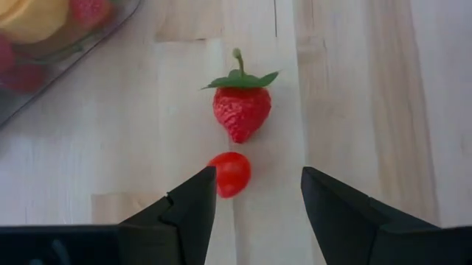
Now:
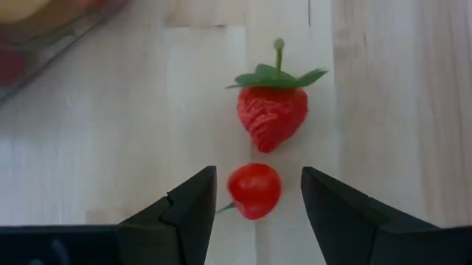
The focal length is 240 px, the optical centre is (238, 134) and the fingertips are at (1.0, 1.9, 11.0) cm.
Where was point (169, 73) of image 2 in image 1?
[159, 79]
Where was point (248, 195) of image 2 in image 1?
[223, 177]
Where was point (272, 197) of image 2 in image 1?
[244, 179]
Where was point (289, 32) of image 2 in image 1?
[259, 41]
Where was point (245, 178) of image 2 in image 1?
[221, 164]
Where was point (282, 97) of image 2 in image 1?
[247, 95]
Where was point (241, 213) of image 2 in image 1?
[217, 192]
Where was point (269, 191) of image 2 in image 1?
[241, 174]
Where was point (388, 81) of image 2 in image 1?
[345, 81]
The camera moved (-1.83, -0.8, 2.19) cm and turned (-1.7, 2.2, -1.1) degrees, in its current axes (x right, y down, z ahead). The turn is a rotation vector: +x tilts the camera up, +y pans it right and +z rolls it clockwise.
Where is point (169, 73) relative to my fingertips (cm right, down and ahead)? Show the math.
In image 1: (159, 79)
Lens distortion: small
Without the rotation = (159, 79) rotated by (1.7, -2.2, 1.1) degrees = (149, 69)
Parallax in x = 149 - 169 = -20 px
Pixels from centre = 149 - 238 = -89 px
Depth = (focal length * move right - pixels from centre * move ahead) / parallax = (240 * (-1.83) - (-89) * 2.19) / (-20) = (-439.2 - (-194.91)) / (-20) = -244.29 / (-20) = 12.2 cm
Right of the camera = (x - centre x) * depth / focal length = (169 - 238) * 12.2 / 240 = -3.5 cm
Down from the camera = (y - centre y) * depth / focal length = (73 - 134) * 12.2 / 240 = -3.1 cm
From the fingertips = (right, down, depth) - fingertips = (-3.5, -3.1, 12.2) - (1.0, 1.9, 11.0) = (-4.5, -5.0, 1.2) cm
Between the fingers? no
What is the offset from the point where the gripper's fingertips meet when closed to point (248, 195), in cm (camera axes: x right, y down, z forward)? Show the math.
In image 1: (223, 177)
Lens distortion: small
Without the rotation = (223, 177) rotated by (1.7, -2.2, 1.1) degrees = (213, 169)
Parallax in x = 213 - 248 = -35 px
Pixels from centre = 213 - 238 = -25 px
Depth = (focal length * move right - pixels from centre * move ahead) / parallax = (240 * (-1.83) - (-25) * 2.19) / (-35) = (-439.2 - (-54.75)) / (-35) = -384.45 / (-35) = 11.0 cm
Right of the camera = (x - centre x) * depth / focal length = (248 - 238) * 11.0 / 240 = 0.5 cm
Down from the camera = (y - centre y) * depth / focal length = (195 - 134) * 11.0 / 240 = 2.8 cm
From the fingertips = (right, down, depth) - fingertips = (0.5, 2.8, 11.0) - (1.0, 1.9, 11.0) = (-0.5, 0.9, 0.0) cm
Between the fingers? yes
